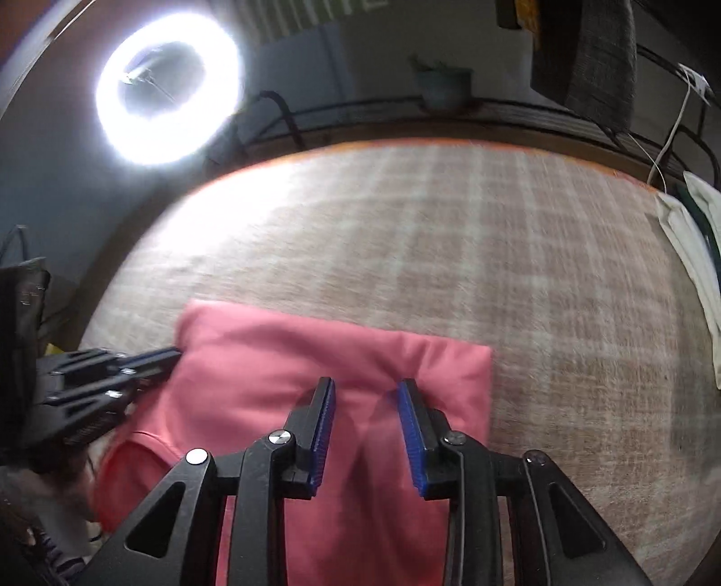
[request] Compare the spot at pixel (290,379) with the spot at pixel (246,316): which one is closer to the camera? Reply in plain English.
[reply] Pretty sure it's the spot at pixel (290,379).
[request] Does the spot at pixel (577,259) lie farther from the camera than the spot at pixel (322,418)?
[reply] Yes
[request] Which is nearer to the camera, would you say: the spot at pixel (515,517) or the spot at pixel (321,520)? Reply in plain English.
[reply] The spot at pixel (515,517) is closer to the camera.
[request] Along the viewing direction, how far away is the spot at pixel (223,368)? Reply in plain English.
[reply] Approximately 137 mm.
